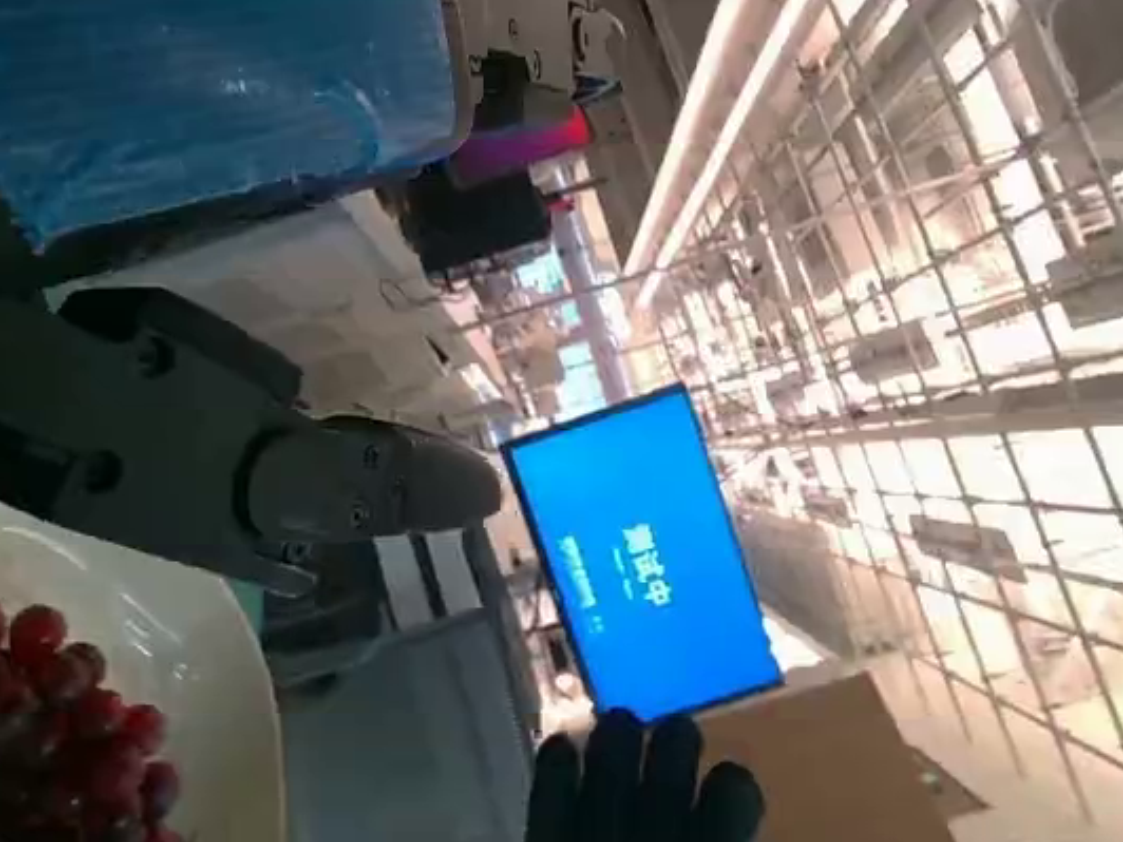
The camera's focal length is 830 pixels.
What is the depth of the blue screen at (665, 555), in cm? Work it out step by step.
Physical span ≈ 32.6 cm
Edge pixels: (554, 592), (736, 532)
Span in the image = √((736 - 554)² + (592 - 532)²) = 192 px
Distance from the camera = focal length × physical span / span in the image = 830 × 32.6 / 192 = 140.9 cm
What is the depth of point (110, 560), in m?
0.365
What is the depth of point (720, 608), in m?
1.387
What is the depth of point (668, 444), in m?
1.418
